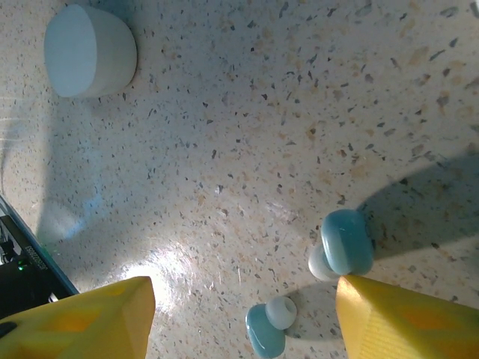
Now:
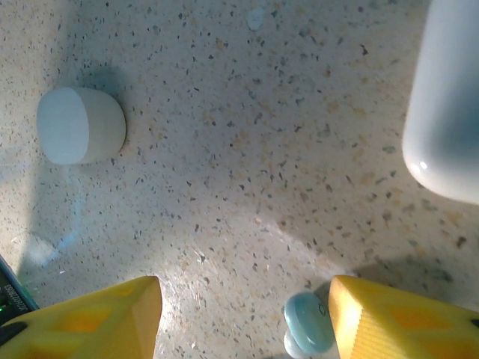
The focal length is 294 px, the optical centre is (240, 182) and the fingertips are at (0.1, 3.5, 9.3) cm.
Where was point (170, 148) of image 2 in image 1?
[184, 68]
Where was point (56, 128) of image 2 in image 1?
[63, 55]
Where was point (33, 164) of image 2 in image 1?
[46, 117]
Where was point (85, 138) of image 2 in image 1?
[93, 63]
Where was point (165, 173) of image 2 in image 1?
[179, 98]
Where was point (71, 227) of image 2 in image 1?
[85, 177]
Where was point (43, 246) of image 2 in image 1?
[58, 202]
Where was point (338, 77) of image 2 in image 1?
out of view
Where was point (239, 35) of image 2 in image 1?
out of view
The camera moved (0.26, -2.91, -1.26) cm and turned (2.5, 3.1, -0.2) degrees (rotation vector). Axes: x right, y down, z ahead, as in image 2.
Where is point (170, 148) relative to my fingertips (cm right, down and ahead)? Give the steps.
Same point in image 1: (184, 68)
Lens distortion: small
With the camera's turn undone = (184, 68) rotated by (-2.5, -3.1, 0.2) degrees = (169, 81)
Parallax in y = 81 - 148 = -67 px
Pixels from centre = 81 - 182 = -101 px
Depth = (focal length * move down - pixels from centre * move ahead) / parallax = (294 * (-2.91) - (-101) * (-1.26)) / (-67) = (-855.54 - 127.26) / (-67) = -982.8 / (-67) = 14.7 cm
Right of the camera = (x - centre x) * depth / focal length = (170 - 240) * 14.7 / 294 = -3.5 cm
Down from the camera = (y - centre y) * depth / focal length = (148 - 182) * 14.7 / 294 = -1.7 cm
Offset = (right, down, depth) - fingertips = (-3.5, -1.7, 14.7) - (0.1, 3.5, 9.3) = (-3.6, -5.2, 5.4) cm
Between the fingers? no
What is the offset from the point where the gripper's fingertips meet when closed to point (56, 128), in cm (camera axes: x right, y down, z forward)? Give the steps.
Same point in image 1: (63, 55)
Lens distortion: small
With the camera's turn undone = (63, 55) rotated by (-2.5, -3.1, 0.2) degrees = (45, 65)
Parallax in y = 65 - 128 = -63 px
Pixels from centre = 65 - 182 = -117 px
Depth = (focal length * move down - pixels from centre * move ahead) / parallax = (294 * (-2.91) - (-117) * (-1.26)) / (-63) = (-855.54 - 147.42) / (-63) = -1002.96 / (-63) = 15.9 cm
Right of the camera ~ -10.1 cm
Down from the camera ~ -3.0 cm
Offset = (right, down, depth) - fingertips = (-10.1, -3.0, 15.9) - (0.1, 3.5, 9.3) = (-10.2, -6.5, 6.6) cm
Between the fingers? no
